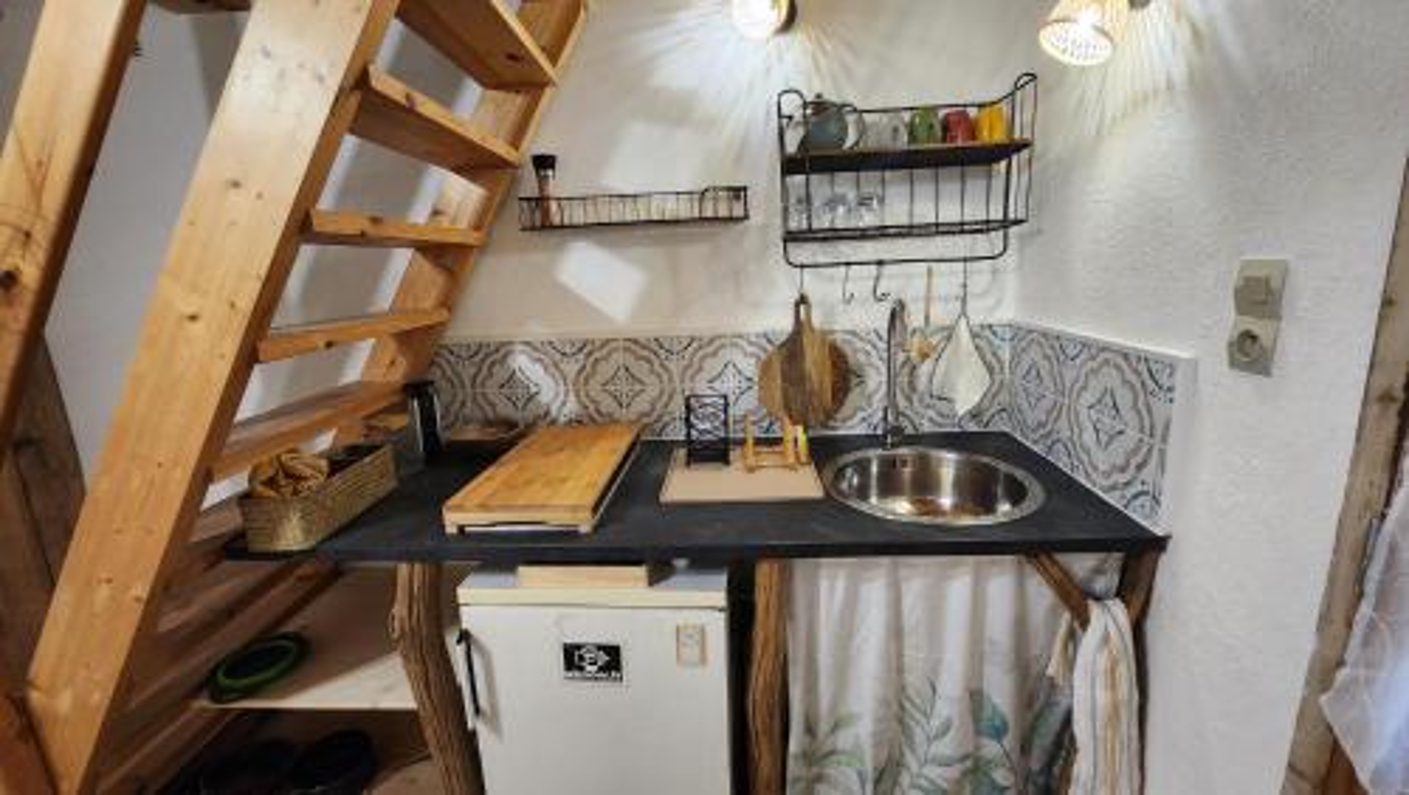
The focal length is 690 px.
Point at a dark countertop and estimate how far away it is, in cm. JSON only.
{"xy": [739, 525], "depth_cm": 114.2}
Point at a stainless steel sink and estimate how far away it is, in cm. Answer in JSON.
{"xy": [934, 486], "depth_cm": 145.3}
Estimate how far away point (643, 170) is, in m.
1.484
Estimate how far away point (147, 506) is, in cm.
93.8
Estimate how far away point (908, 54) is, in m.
1.406
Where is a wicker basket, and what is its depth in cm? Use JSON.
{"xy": [322, 503], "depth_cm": 113.6}
